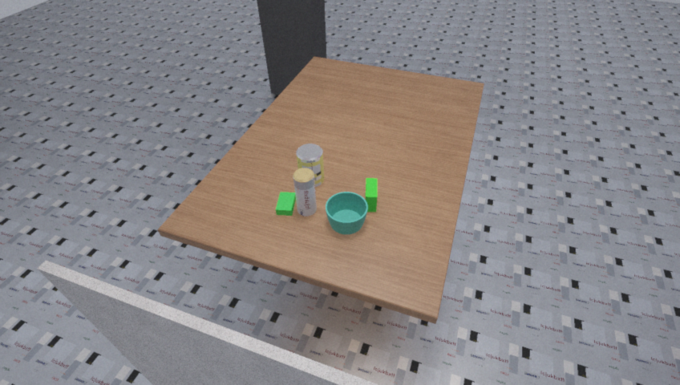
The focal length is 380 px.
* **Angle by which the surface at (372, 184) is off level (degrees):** 0
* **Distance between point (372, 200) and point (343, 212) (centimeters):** 8.7
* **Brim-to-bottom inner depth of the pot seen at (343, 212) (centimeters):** 5.6
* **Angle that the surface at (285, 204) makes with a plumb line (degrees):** 90
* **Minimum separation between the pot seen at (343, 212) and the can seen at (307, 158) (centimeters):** 10.1
